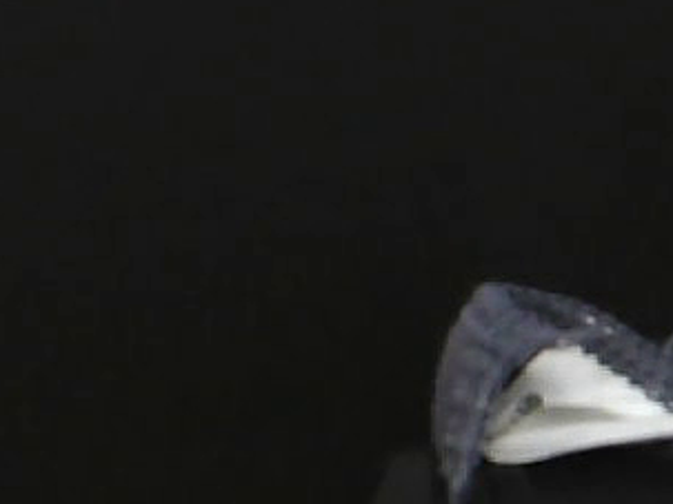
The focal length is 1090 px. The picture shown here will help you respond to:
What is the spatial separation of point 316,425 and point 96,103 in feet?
0.986

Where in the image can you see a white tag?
[585,416]

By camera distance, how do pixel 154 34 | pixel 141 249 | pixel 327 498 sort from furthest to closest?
pixel 154 34
pixel 141 249
pixel 327 498

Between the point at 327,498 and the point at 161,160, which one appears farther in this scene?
the point at 161,160

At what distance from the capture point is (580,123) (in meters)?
0.694

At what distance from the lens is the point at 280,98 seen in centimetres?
72.0

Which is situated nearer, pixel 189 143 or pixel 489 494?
pixel 489 494

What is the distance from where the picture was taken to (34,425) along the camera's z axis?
535mm

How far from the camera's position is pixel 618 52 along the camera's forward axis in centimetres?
74.9

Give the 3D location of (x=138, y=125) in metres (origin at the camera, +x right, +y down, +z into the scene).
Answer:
(-0.123, -0.080, 0.705)

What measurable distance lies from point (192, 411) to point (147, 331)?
2.38 inches

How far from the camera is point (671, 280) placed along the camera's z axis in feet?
1.931

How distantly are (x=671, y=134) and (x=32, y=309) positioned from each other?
0.395 metres

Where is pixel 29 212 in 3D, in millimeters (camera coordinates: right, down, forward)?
(-173, -23, 647)

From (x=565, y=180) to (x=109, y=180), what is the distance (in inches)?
10.70

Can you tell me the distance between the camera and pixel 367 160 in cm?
67.3

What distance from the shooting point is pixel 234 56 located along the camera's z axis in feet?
2.485

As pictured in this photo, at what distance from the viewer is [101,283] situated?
0.603m
